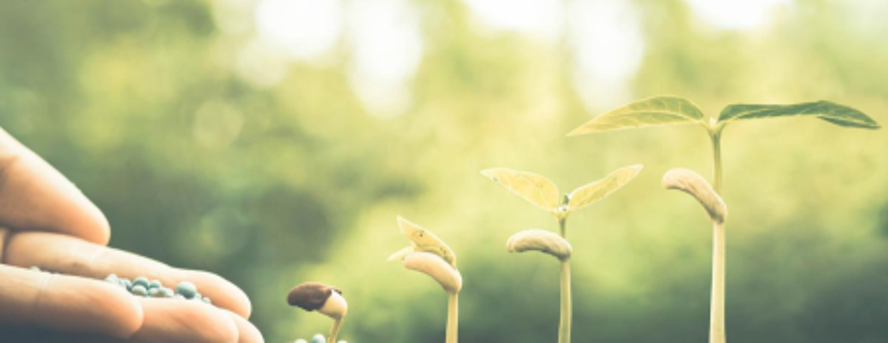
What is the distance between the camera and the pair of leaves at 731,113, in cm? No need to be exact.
28 cm

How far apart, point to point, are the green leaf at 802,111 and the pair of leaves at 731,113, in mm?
17 mm

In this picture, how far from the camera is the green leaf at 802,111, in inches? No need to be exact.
11 in

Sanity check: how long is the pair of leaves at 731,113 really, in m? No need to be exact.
0.07 m

